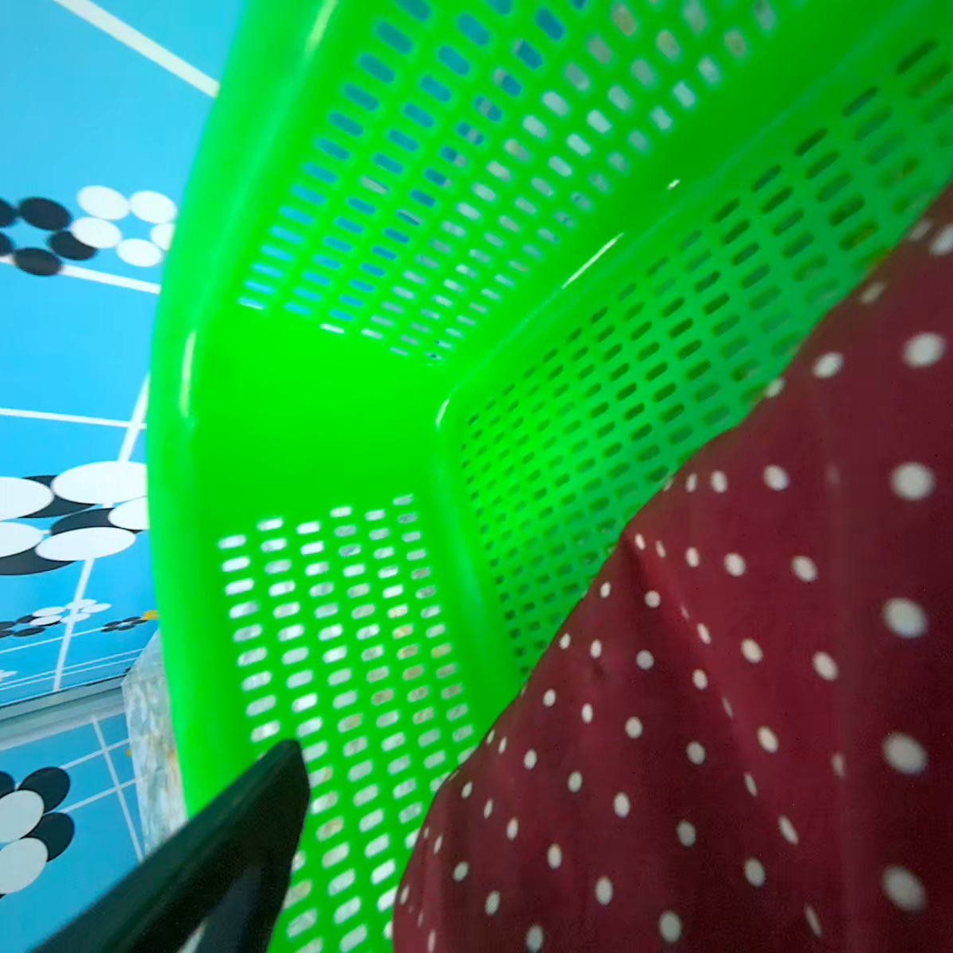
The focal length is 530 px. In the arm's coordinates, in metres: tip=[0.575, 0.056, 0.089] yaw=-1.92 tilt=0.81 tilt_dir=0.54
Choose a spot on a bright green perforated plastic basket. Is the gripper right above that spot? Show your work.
Bright green perforated plastic basket: at (534, 220)
Where the gripper would land: (724, 655)
Gap right in the picture ≈ -0.057 m
Gap up in the picture ≈ 0.129 m
Picture right, in the arm's axes = (cos(yaw), sin(yaw)) = (cos(-1.92), sin(-1.92)) = (-0.342, -0.940)
Picture up, in the arm's axes = (-sin(yaw), cos(yaw)) = (0.940, -0.342)
Move = gap right × picture right + gap up × picture up = -0.057 × (-0.342, -0.940) + 0.129 × (0.940, -0.342) = (0.141, 0.009) m
New position = tip + move = (0.575, 0.056) + (0.141, 0.009) = (0.716, 0.065) m
Length of the move = √(0.141² + 0.009²) = 0.141 m
Lined up (within 0.02 m)? 0.141 ≥ 0.02, so no
